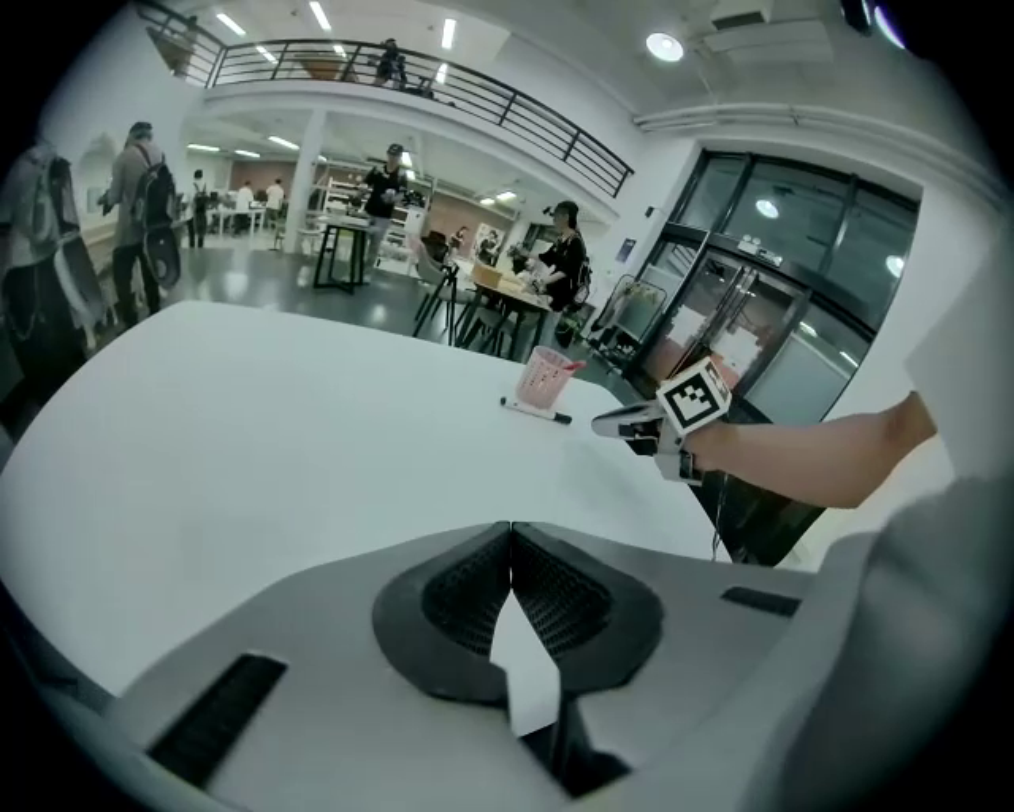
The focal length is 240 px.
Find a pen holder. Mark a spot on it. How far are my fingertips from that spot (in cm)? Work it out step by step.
Where the fingertips would meet: at (525, 513), depth ≈ 11.0 cm
Pen holder: at (544, 379), depth ≈ 42.6 cm
Forward = object depth − fingertip depth = 42.6 − 11.0 = 31.6 cm
Right of the fingertips ≈ 5.6 cm
Down from the fingertips ≈ -9.6 cm
Straight-line distance = √(forward² + right² + down²) = √(31.6² + 5.6² + (-9.6)²) = 33.5 cm
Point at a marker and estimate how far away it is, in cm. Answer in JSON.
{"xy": [512, 405], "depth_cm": 42.9}
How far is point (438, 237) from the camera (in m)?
3.555
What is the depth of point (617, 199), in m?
3.744
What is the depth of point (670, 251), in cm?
322.5
